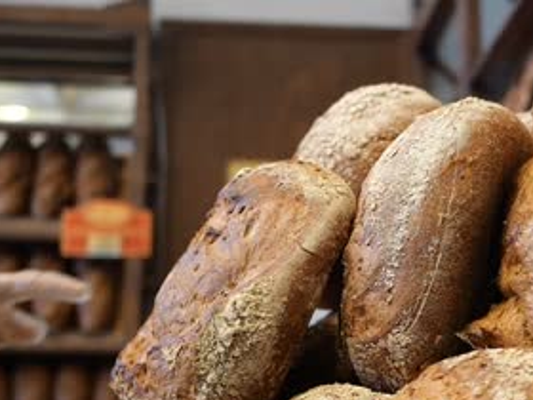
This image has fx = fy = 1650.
[INFO] the orange label seen at (105, 231) distance from lens (m): 3.18
[INFO] longest extent of the orange label seen at (105, 231) (m): 0.18
